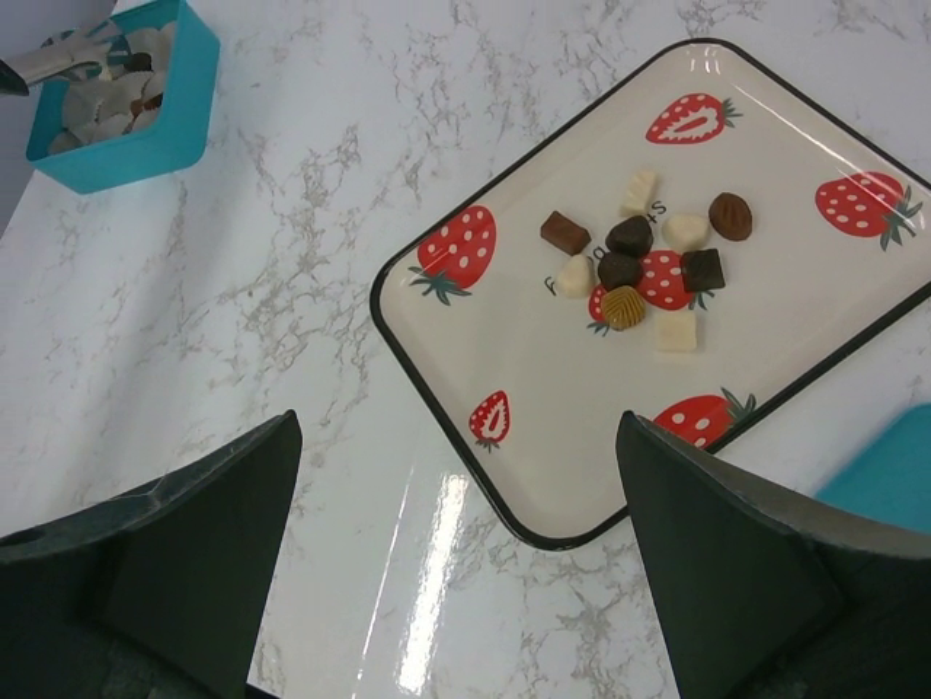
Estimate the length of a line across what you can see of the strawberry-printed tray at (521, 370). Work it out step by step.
Actual size ≈ 35.3 cm
Edge pixels: (444, 428), (852, 133)
Size in pixels = √((852 − 444)² + (428 − 133)²) = 503 px
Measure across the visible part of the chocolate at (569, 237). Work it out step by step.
Actual size ≈ 3.6 cm
Edge pixels: (546, 222), (585, 247)
Size in pixels = √((585 − 546)² + (247 − 222)²) = 46 px
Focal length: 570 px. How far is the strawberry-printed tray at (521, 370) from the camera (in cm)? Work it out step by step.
Distance = focal length × actual size / size in pixels = 570 × 35.3 / 503 = 40.0 cm
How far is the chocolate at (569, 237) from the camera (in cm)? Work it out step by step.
Distance = focal length × actual size / size in pixels = 570 × 3.6 / 46 = 44.6 cm
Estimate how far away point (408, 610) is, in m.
0.396
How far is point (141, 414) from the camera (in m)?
0.521
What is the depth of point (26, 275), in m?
0.629
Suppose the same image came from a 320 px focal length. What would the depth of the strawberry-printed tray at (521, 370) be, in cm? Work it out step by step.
Distance = focal length × actual size / size in pixels = 320 × 35.3 / 503 = 22.5 cm
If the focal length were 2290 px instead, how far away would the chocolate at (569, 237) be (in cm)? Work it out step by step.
Distance = focal length × actual size / size in pixels = 2290 × 3.6 / 46 = 179.2 cm
